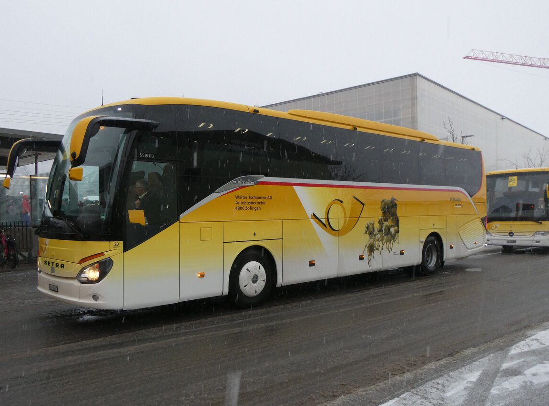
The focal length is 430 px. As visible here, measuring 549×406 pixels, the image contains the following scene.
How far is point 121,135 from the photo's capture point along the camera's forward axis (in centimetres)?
627

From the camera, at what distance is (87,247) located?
6.01 m

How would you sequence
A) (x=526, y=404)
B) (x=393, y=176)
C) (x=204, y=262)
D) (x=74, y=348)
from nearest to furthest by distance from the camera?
(x=526, y=404), (x=74, y=348), (x=204, y=262), (x=393, y=176)

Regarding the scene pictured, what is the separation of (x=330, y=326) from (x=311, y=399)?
8.51 ft

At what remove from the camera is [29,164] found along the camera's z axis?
1811 centimetres

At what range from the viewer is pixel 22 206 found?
15471mm

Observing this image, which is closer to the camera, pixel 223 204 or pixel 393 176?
pixel 223 204

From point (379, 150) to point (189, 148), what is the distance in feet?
16.5

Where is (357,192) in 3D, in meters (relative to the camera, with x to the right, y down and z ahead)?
(1.85, -0.25, 9.53)

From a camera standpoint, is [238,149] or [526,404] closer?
[526,404]

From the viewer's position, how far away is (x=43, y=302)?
27.9 feet

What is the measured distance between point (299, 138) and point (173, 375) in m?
5.26

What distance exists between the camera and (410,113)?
136ft

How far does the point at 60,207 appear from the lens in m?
6.60

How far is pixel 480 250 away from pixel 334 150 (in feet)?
23.3

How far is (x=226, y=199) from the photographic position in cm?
725

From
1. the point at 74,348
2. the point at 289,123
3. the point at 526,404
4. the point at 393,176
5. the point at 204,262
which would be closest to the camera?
the point at 526,404

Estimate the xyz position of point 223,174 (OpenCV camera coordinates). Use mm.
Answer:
(-861, -485, 7229)

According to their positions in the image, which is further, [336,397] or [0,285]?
[0,285]

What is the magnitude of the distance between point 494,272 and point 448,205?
7.28 ft

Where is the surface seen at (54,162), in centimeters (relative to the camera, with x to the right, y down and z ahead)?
(-366, -67, 708)

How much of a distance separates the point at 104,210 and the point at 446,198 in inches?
368

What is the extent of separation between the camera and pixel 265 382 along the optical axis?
14.2ft
